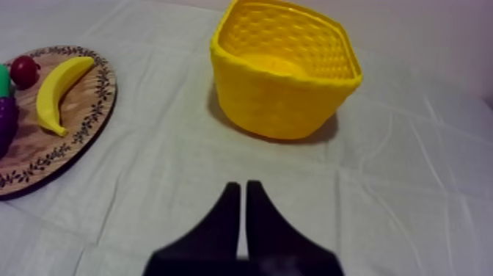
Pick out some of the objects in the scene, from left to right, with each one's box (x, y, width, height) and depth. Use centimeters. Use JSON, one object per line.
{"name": "round wooden tray", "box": [0, 46, 117, 154], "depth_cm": 26.3}
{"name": "red cherry tomato", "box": [10, 56, 30, 33], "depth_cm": 31.6}
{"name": "yellow banana", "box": [36, 57, 58, 80], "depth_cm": 31.2}
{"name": "yellow basket", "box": [211, 0, 151, 139], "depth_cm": 46.7}

